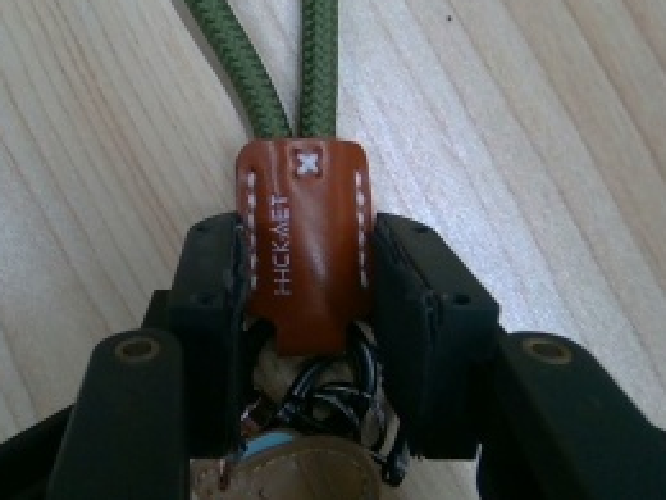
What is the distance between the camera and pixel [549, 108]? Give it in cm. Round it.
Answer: Estimated at 12 centimetres.
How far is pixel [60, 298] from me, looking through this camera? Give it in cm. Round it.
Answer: About 11 centimetres from the camera.
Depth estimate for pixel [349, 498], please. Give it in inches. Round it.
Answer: I'd estimate 4 inches.
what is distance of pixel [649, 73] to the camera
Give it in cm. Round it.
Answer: Approximately 12 centimetres.
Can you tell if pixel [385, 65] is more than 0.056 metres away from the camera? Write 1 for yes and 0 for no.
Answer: 1
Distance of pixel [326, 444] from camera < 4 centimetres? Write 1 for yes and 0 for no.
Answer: 0
